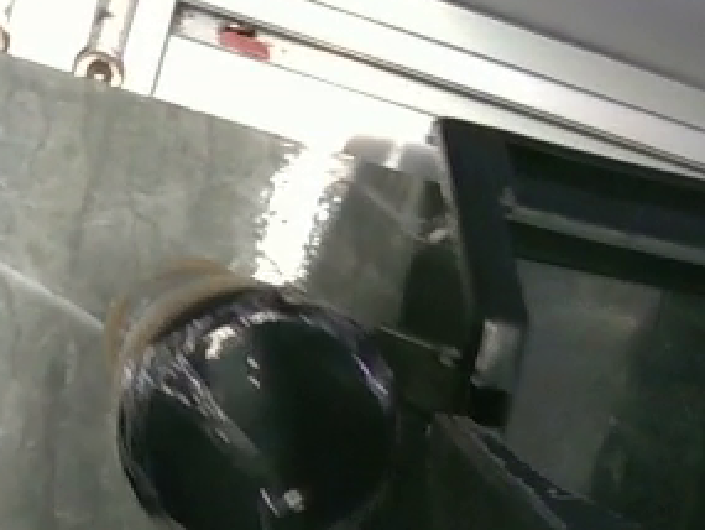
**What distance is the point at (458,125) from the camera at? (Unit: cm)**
22.0 centimeters

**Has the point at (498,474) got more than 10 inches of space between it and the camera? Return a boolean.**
False

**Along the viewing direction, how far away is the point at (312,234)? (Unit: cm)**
24.5 centimeters

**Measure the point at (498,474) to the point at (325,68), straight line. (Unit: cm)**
17.2 centimeters

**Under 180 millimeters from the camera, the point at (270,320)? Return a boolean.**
True

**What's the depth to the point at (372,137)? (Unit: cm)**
26.5 centimeters

